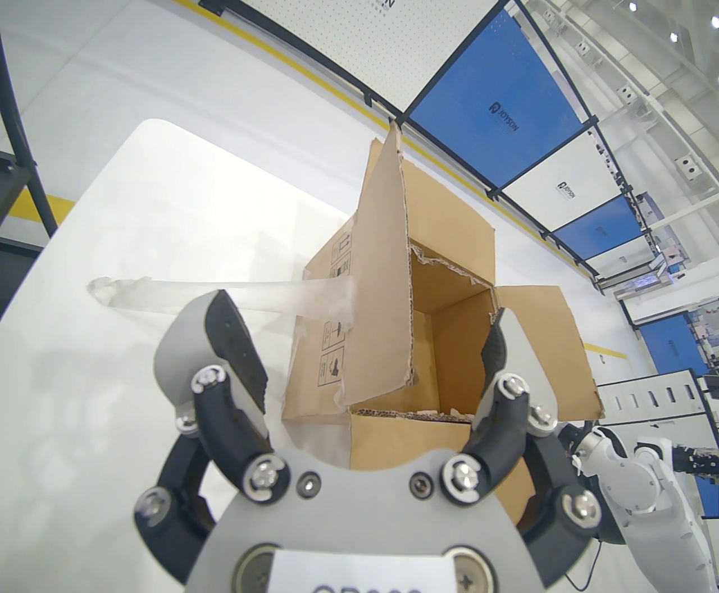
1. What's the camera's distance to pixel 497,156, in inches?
Estimated at 102.8 in.
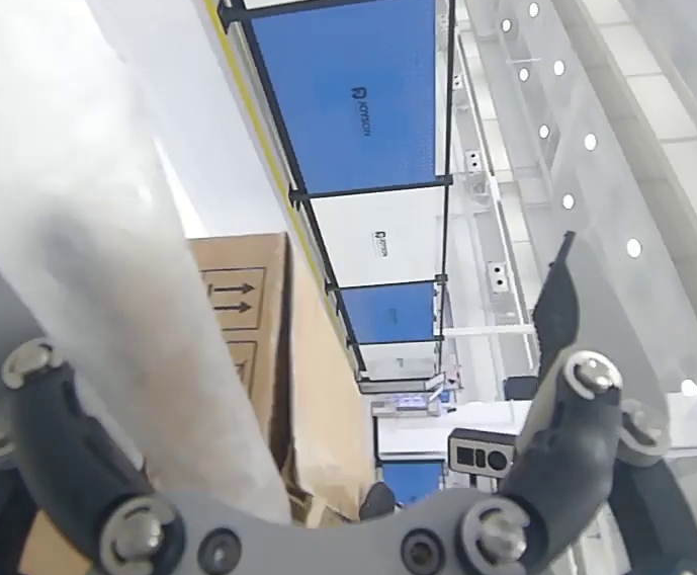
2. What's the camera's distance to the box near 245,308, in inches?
Estimated at 9.6 in.
